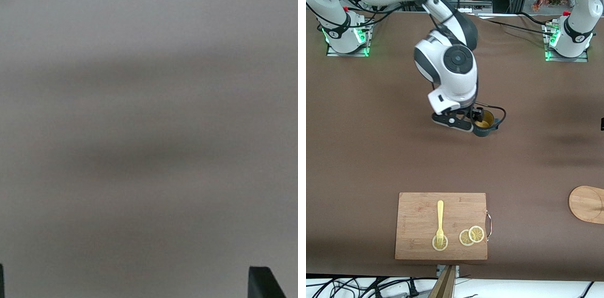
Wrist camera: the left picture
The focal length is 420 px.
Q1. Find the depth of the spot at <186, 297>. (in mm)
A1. From where the picture was taken, the spot at <186, 297> is about 530 mm away.

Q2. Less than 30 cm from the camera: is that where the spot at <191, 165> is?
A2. Nope

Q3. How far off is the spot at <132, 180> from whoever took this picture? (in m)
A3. In this image, the depth of the spot at <132, 180> is roughly 0.467 m.

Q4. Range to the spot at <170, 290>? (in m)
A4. The spot at <170, 290> appears at a camera distance of 0.526 m.

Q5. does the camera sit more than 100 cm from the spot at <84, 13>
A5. Nope

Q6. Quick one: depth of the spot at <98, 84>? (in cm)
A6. The spot at <98, 84> has a depth from the camera of 42.5 cm.

